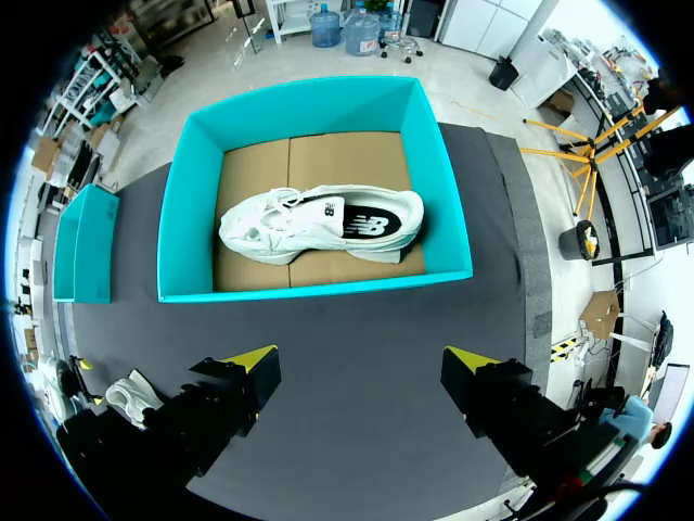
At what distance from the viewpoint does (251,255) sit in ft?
1.01

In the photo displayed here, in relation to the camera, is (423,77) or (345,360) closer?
(345,360)

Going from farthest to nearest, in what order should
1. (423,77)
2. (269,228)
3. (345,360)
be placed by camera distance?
(423,77), (345,360), (269,228)

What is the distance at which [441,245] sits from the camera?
10.78 inches

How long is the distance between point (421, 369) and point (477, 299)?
15.3 centimetres

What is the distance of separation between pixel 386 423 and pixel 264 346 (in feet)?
0.81

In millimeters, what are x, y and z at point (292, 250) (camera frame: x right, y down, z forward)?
(-90, -22, 285)

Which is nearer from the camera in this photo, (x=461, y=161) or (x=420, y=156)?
(x=420, y=156)

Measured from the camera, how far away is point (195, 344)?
1.053 feet

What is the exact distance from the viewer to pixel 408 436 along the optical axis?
32.3 centimetres

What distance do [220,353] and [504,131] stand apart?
6.782 ft

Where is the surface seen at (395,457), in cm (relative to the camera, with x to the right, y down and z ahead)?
(6.3, 35.8, 31.6)

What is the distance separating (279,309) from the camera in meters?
0.34

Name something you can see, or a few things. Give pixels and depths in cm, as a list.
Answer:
- shoebox (315, 288): 20.7 cm

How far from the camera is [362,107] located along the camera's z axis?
30.8 cm

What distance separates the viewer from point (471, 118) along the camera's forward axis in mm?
1285

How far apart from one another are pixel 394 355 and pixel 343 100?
412 mm

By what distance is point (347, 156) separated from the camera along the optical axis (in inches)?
14.44
